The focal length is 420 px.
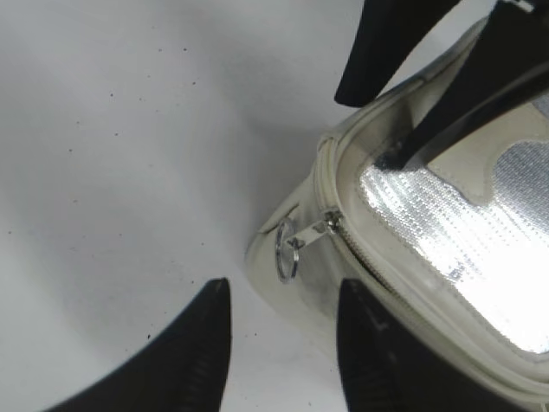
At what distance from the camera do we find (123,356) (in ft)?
0.845

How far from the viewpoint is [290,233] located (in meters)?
0.204

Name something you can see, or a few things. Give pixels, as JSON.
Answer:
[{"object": "ring", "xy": [287, 249]}]

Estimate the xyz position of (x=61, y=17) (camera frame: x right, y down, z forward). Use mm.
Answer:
(-159, -141, 318)

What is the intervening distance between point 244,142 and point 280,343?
149 mm

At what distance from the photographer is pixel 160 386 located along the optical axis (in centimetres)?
7.0

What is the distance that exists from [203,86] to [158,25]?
63 millimetres

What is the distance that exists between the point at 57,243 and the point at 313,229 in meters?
0.173

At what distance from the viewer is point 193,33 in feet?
1.140

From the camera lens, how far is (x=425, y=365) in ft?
0.253

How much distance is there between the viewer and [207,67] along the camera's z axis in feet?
1.117

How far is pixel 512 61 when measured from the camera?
131 millimetres

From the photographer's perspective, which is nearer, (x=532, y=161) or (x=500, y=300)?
(x=500, y=300)

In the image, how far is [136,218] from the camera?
0.286 metres

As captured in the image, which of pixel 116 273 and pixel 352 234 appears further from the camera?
pixel 116 273

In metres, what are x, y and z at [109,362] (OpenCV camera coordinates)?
(-0.096, 0.091, 0.255)

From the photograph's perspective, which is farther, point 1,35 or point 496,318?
point 1,35

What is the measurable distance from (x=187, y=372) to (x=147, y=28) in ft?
1.063
